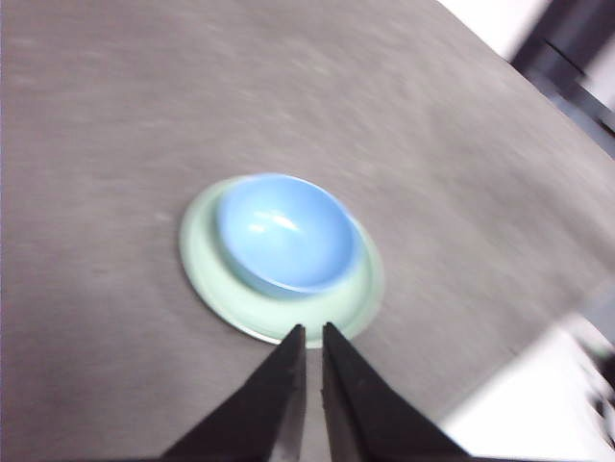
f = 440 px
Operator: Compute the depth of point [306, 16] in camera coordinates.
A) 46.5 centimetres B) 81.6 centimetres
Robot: B)
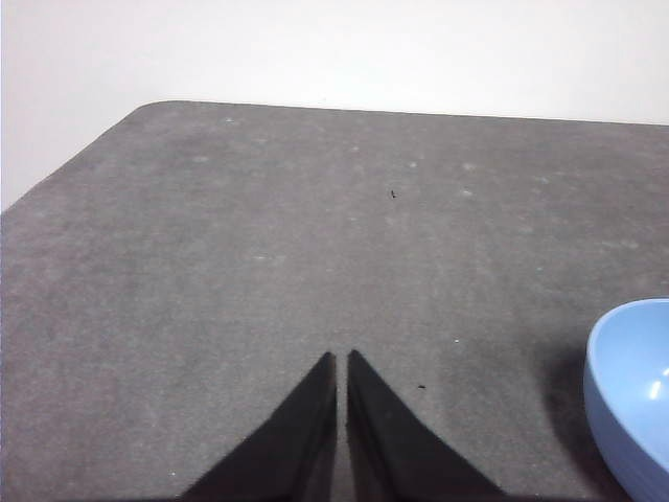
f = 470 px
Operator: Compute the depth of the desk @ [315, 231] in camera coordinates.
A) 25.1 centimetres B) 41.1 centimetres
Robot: B)
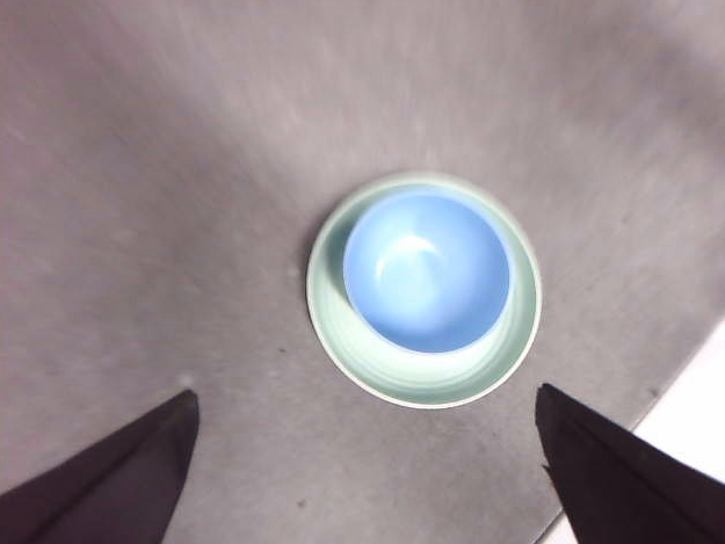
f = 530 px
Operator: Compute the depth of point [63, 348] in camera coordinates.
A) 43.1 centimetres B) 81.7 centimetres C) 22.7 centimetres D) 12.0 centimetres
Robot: A)
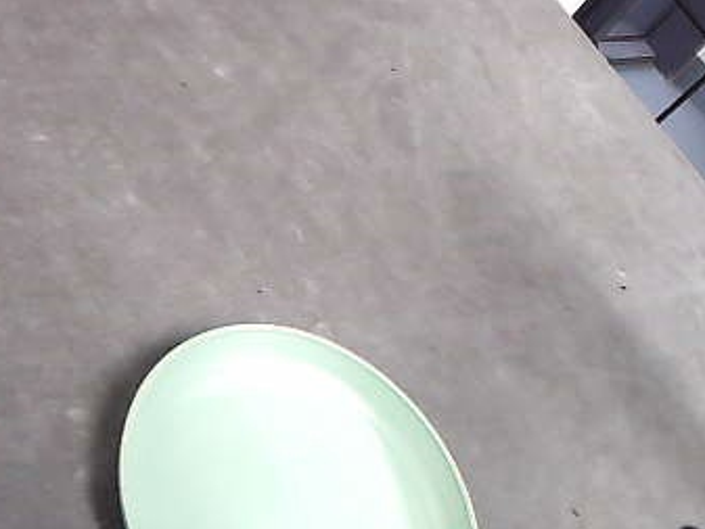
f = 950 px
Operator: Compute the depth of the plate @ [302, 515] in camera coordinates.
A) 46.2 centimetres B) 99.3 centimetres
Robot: A)
